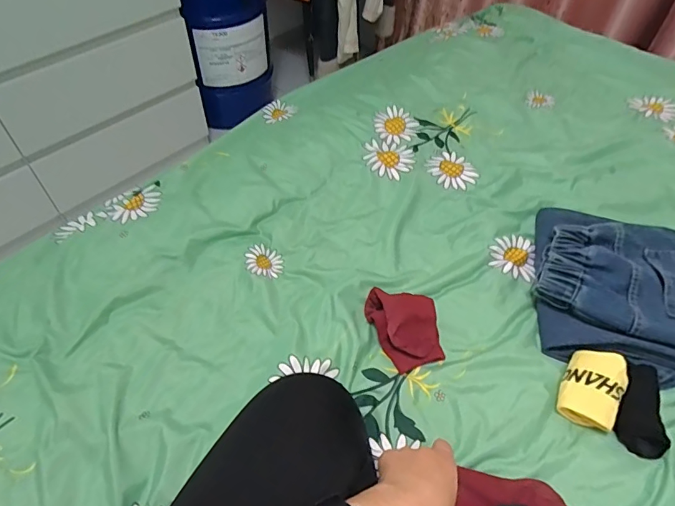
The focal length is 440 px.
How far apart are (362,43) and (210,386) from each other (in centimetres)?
189.0

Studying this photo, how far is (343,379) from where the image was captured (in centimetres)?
56.3

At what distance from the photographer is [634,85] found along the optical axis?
100.5 centimetres

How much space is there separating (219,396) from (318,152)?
1.525 ft

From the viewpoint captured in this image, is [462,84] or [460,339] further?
[462,84]

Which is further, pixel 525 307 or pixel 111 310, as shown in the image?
pixel 525 307

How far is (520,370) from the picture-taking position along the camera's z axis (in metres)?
0.580

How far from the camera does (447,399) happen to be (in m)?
0.561

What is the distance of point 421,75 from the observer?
101.0cm

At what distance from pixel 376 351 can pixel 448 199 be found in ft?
1.020

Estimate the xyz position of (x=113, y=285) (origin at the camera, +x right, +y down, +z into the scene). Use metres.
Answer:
(-0.311, 0.045, 0.602)

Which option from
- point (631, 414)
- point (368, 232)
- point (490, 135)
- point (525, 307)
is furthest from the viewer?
point (490, 135)

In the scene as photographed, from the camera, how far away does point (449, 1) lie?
1.807 metres

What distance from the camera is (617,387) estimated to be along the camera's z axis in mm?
546

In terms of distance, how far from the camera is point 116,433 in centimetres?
49.8

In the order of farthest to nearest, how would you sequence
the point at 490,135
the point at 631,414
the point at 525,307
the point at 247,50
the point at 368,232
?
the point at 247,50
the point at 490,135
the point at 368,232
the point at 525,307
the point at 631,414

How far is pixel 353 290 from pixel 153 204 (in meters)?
0.366

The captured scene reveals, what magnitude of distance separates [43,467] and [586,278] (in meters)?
0.706

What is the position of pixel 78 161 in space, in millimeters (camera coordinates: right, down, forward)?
(-727, -256, 1213)

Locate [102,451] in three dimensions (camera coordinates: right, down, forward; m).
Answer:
(-0.265, 0.223, 0.488)

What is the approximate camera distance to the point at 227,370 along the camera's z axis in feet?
1.846

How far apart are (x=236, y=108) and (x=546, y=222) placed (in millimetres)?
1339

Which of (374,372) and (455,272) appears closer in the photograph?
(374,372)
